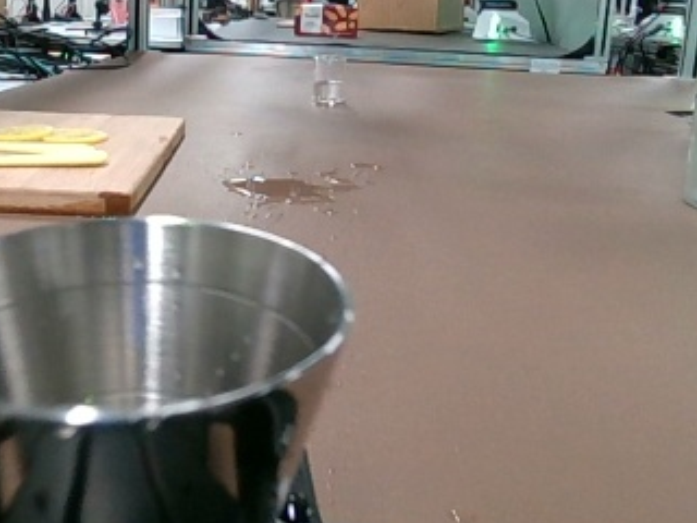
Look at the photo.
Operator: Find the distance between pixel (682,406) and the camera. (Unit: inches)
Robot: Roughly 13.9 in.
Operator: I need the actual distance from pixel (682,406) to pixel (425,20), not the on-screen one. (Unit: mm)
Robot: Roughly 3033 mm.
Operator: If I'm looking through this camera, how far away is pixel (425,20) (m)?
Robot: Roughly 3.220 m.
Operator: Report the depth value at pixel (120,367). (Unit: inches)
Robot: Roughly 4.9 in.
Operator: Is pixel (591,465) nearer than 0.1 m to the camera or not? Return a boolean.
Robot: False
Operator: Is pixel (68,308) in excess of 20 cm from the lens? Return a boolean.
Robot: False
